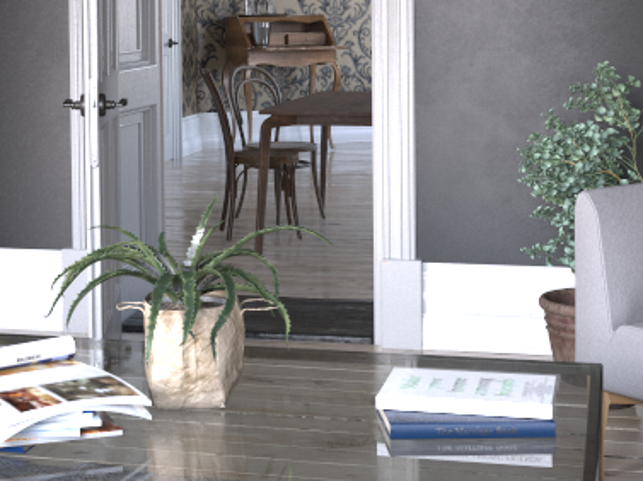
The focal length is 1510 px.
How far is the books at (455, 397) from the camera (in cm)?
278.2
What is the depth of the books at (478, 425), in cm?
272.1
